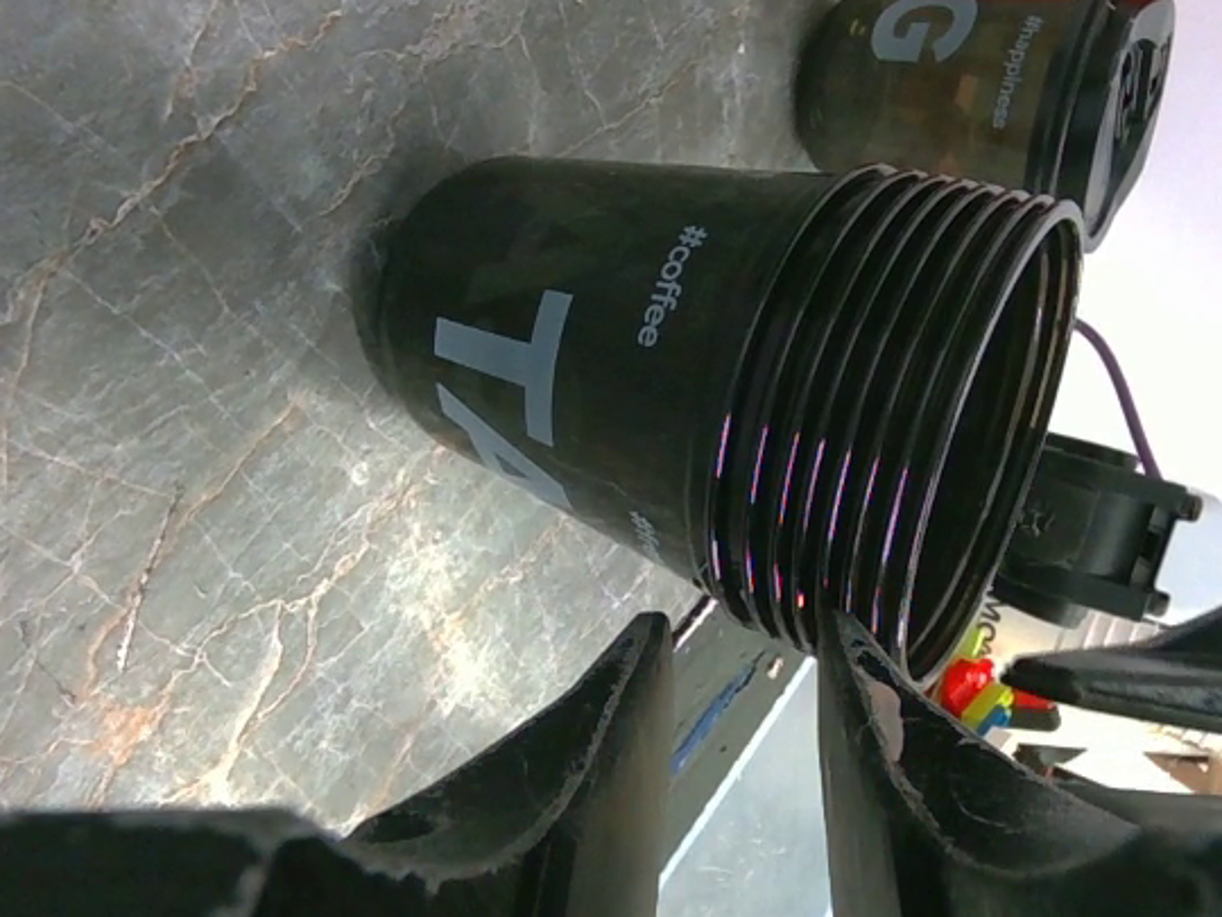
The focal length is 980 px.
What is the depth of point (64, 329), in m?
0.148
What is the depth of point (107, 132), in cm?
14.5
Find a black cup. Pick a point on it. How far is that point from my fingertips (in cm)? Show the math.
Where the fingertips would meet: at (740, 630), depth ≈ 14.9 cm
Black cup: at (741, 356), depth ≈ 14.5 cm
Ahead = object depth − fingertip depth = 14.5 − 14.9 = -0.4 cm
Right of the fingertips ≈ 0.0 cm
Down from the fingertips ≈ -4.1 cm
Distance = √(ahead² + right² + down²) = √((-0.4)² + 0.0² + (-4.1)²) = 4.1 cm
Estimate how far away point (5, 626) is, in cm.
15.4
